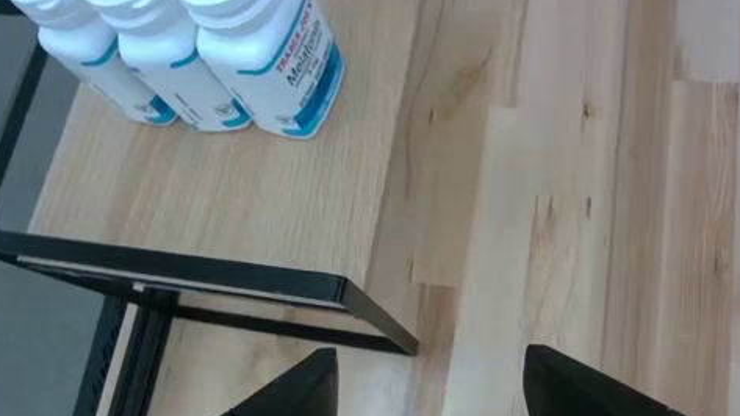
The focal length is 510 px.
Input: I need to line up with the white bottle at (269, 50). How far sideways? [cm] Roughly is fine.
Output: Left 6 cm.
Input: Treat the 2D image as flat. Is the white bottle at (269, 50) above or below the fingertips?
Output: Above.
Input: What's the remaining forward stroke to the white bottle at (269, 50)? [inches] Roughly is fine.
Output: 5 in.
